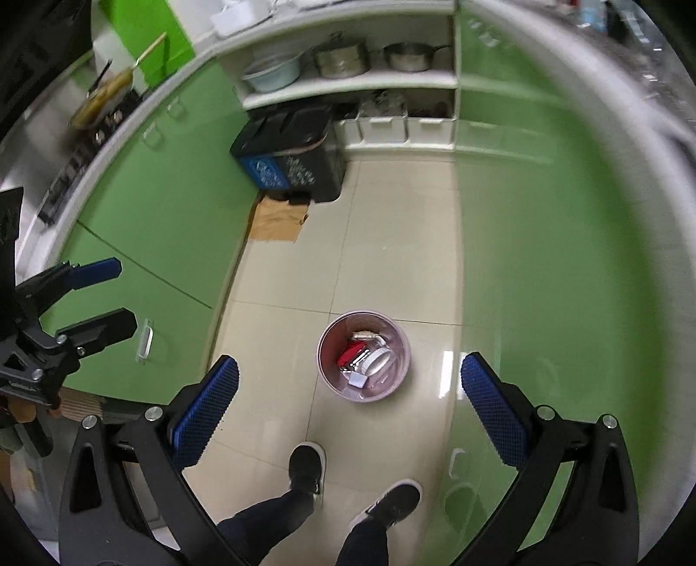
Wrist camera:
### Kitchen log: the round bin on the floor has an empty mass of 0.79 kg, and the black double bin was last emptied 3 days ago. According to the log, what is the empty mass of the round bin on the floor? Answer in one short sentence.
The round bin has an empty mass of 0.79 kg.

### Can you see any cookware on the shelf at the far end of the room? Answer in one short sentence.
Yes, there are metal pots on the shelf.

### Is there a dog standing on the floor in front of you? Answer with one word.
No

### Say the depth of the point at pixel (378,361). Give it in centimeters. A rough figure will do.
71 cm.

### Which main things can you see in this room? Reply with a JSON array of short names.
["green cabinets", "round waste bin", "black double bin", "piece of cardboard", "pots", "basin", "shelves", "stove", "pan", "tiled floor", "person's shoes"]

### Which one's further back, the red wrapper at pixel (349,352) or the spot at pixel (386,129)?
The spot at pixel (386,129).

### From the camera, how far is the spot at pixel (329,203)? Give it in centimeters. A rough figure will do.
116 cm.

